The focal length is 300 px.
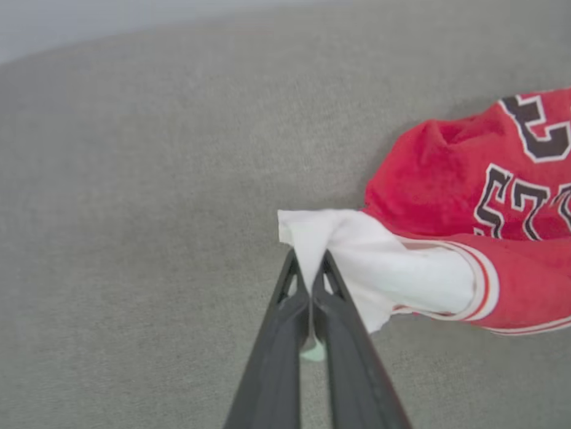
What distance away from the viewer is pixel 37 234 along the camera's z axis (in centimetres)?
27.1

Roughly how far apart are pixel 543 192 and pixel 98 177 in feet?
1.18

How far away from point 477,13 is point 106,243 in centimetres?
42.7

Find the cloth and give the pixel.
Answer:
(309, 261)

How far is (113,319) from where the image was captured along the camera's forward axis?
250mm

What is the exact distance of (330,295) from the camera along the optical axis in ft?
0.25

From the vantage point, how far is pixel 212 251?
25.4 cm

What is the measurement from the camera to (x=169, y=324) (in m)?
0.25

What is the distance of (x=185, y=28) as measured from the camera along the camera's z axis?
308 mm

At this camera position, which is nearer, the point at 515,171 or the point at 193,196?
the point at 515,171

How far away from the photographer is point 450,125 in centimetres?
22.0

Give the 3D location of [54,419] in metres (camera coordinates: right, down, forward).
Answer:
(-0.180, 0.160, 0.242)

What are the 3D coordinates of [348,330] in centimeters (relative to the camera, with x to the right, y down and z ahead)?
(1.4, 2.6, 6.6)

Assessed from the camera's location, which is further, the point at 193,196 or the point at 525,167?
the point at 193,196

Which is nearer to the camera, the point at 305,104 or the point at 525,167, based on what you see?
the point at 525,167

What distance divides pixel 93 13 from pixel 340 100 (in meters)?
0.33

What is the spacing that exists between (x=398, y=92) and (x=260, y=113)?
0.431ft

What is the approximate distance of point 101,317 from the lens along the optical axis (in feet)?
0.82
